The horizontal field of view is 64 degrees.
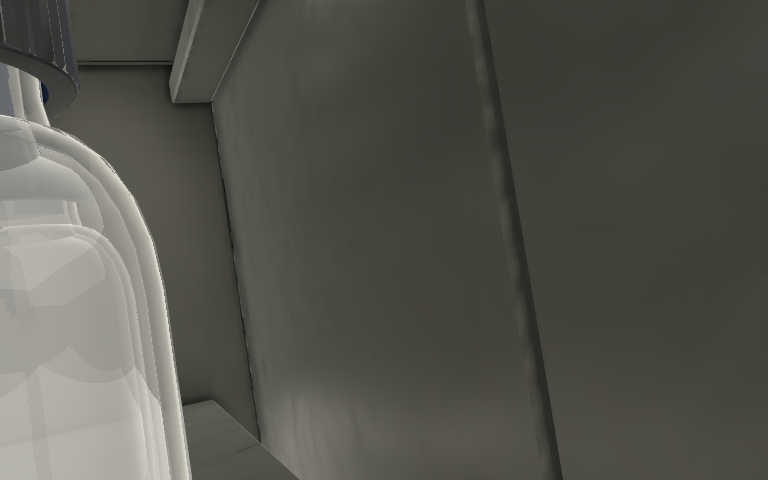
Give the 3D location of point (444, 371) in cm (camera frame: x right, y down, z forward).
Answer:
(1.9, 4.1, 19.2)

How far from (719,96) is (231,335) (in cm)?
41.6

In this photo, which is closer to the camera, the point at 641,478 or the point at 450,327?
the point at 641,478

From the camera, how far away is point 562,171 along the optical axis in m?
0.133

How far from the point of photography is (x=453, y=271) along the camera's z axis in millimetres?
180

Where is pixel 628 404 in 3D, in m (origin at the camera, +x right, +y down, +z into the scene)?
(0.050, 0.033, 0.124)

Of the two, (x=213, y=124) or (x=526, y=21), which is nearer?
(x=526, y=21)

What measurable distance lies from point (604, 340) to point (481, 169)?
0.055 m

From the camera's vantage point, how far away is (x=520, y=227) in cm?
15.5

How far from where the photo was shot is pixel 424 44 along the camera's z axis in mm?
179

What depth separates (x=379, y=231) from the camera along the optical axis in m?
0.224

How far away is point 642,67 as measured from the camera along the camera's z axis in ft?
0.362

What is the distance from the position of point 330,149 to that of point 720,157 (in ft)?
0.590

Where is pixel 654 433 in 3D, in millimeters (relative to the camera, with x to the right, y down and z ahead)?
(53, 38, 118)

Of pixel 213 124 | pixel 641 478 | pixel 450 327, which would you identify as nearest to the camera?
pixel 641 478

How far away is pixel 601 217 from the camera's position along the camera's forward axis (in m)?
0.124

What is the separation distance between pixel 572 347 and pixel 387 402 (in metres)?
0.115

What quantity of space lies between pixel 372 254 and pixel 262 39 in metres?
0.165

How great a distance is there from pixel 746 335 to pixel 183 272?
0.413m

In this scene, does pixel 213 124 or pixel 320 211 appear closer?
pixel 320 211

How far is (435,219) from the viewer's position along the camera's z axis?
7.30 inches

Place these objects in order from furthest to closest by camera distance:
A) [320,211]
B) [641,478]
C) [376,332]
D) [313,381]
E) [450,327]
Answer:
[313,381] > [320,211] > [376,332] > [450,327] > [641,478]

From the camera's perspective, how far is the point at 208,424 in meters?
0.369
